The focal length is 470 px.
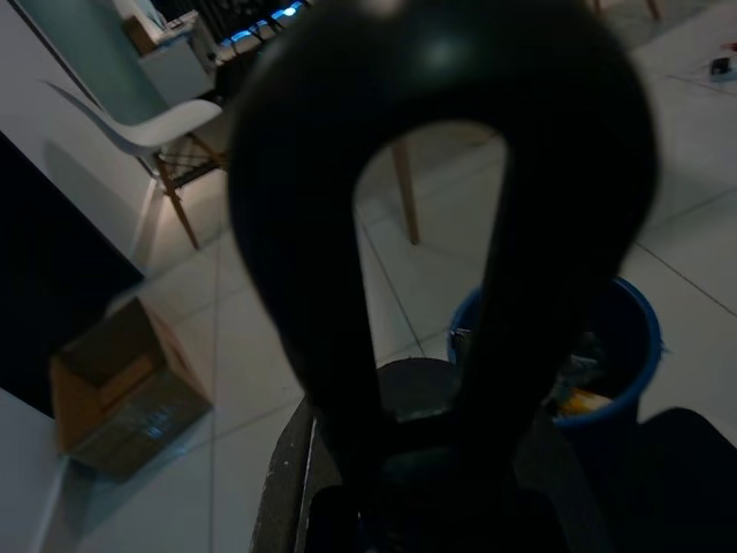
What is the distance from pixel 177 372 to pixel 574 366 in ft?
2.92

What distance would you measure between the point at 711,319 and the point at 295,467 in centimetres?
105.1

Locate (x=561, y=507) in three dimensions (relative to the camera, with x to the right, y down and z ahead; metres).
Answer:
(0.028, 0.034, 0.066)

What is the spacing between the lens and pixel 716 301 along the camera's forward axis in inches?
35.53

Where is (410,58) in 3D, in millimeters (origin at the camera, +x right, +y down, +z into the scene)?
(4, -20, 43)

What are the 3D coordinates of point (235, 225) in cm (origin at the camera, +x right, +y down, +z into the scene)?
(-1.5, -0.5, 5.0)

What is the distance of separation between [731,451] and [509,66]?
2.977ft

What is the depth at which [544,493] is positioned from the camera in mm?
68

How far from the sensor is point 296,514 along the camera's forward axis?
0.206 ft

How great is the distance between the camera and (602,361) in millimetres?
710

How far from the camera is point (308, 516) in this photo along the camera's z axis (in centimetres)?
6.2

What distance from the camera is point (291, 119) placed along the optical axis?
48 millimetres

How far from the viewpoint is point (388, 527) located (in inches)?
2.63

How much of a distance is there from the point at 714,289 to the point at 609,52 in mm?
1101

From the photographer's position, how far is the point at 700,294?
3.030 ft

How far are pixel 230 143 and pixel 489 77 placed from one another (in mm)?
28

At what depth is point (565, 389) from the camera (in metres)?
0.72
